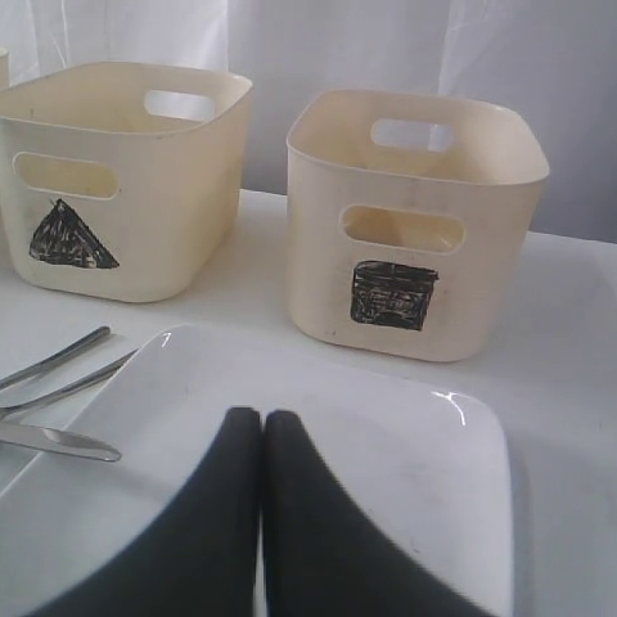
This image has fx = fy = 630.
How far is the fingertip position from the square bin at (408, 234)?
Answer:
0.44 metres
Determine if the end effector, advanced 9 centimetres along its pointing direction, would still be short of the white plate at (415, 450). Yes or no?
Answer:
yes
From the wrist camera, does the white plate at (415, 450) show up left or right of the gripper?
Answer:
right
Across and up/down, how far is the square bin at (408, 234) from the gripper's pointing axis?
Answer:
0.13 metres to the right, 0.08 metres down
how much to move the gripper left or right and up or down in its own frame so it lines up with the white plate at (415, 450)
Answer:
0.09 metres to the right, 0.15 metres down
